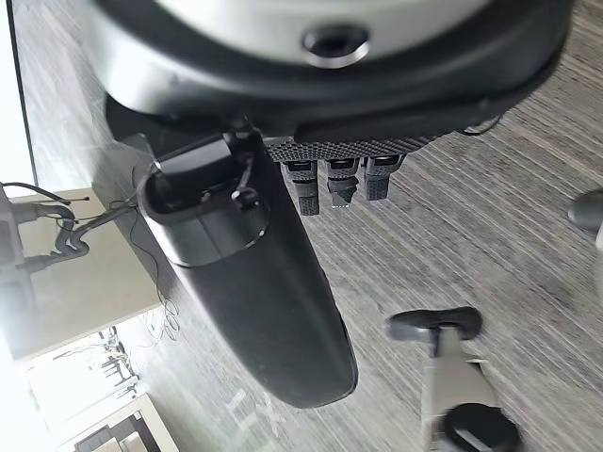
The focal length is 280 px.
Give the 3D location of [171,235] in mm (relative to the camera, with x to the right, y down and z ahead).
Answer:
(-28, 0, 61)

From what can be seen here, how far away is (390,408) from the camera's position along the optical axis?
77.9 cm

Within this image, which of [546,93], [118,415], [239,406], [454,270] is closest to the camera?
[546,93]

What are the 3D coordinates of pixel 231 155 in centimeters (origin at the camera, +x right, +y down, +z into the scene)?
(-1.5, -1.7, 6.0)

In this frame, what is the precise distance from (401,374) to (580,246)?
476mm

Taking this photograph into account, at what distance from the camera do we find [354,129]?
0.060 metres

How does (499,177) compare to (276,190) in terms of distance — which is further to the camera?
(499,177)

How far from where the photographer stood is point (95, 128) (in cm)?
168.7

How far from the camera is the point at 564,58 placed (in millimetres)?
402

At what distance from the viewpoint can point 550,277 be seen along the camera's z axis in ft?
1.574

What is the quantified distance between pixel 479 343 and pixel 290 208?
0.669 m

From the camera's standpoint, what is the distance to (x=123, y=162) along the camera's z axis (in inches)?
61.42

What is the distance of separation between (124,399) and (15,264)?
2.019 meters

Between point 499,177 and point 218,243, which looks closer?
point 218,243

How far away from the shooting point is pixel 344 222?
72.1cm

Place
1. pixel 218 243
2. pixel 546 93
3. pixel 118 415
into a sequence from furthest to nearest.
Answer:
1. pixel 118 415
2. pixel 546 93
3. pixel 218 243

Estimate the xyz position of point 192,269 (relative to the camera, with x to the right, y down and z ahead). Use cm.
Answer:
(-2.5, 0.8, 6.5)

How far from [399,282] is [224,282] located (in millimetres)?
652

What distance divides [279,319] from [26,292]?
59.97 inches

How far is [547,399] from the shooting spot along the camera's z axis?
1.720ft

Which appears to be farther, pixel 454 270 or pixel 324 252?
pixel 324 252

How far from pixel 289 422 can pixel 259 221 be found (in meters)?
1.319

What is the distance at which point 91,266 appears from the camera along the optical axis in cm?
166.4
